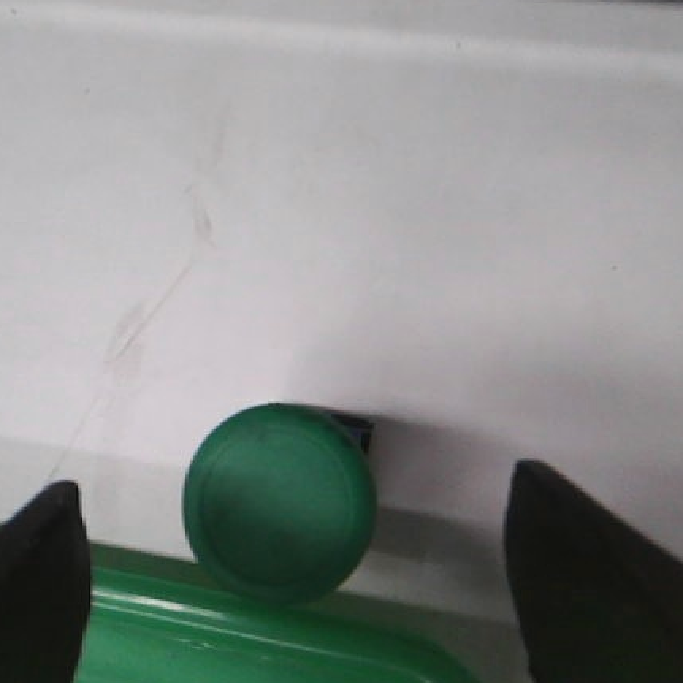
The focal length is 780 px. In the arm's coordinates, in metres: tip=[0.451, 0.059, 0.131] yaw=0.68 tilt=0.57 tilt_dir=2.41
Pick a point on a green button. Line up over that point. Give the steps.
Green button: at (278, 487)
Where the gripper would land: (326, 519)
Gap right in the image ~ -0.009 m
Gap up in the image ~ 0.006 m
Image right, in the arm's axes = (cos(yaw), sin(yaw)) = (cos(0.68), sin(0.68)) = (0.778, 0.629)
Image up, in the arm's axes = (-sin(yaw), cos(yaw)) = (-0.629, 0.778)
Move = gap right * image right + gap up * image up = -0.009 * (0.778, 0.629) + 0.006 * (-0.629, 0.778) = (-0.011, -0.001) m
Target = tip + move = (0.451, 0.059) + (-0.011, -0.001) = (0.440, 0.058) m
Distance to move = sqrt((-0.011)**2 + (-0.001)**2) = 0.011 m
Lined up to begin with (within 0.02 m)? 0.011 < 0.02, so yes
